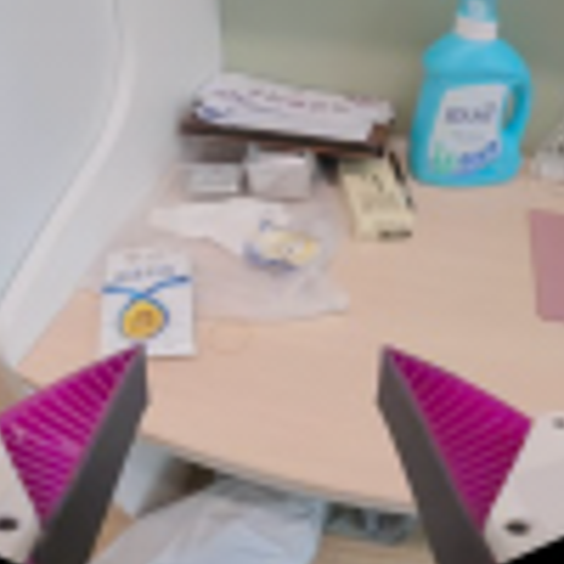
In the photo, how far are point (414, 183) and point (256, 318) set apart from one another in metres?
0.337

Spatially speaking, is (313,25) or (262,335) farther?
(313,25)

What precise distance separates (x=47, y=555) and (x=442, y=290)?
53.1 centimetres

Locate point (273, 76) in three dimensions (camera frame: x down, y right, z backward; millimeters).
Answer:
(-346, -13, -784)

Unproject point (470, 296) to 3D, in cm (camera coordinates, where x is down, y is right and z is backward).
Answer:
(2.4, 21.7, -54.5)

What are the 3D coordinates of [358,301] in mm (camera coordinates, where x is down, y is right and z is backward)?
(24, 84, -545)

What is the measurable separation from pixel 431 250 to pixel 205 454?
36.3 cm

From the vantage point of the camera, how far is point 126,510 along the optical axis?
0.856 m

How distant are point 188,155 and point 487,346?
50.0 cm

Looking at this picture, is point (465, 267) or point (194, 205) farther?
point (194, 205)

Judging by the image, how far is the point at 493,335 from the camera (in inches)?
19.77

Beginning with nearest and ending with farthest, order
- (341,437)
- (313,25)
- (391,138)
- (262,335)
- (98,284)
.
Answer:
1. (341,437)
2. (262,335)
3. (98,284)
4. (313,25)
5. (391,138)

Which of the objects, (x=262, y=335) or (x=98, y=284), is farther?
(x=98, y=284)

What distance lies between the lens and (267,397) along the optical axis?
0.462 meters

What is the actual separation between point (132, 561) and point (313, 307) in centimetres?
63.3

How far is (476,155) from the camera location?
64.6 cm

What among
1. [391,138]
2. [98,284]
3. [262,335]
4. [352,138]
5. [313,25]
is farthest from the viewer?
[391,138]

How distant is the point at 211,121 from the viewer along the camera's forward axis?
0.661 m

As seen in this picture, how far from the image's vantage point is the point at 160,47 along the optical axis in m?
0.597

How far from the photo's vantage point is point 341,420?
0.442 metres

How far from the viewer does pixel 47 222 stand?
50.2cm

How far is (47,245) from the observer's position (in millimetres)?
492

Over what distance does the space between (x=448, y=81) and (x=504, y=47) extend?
0.097m
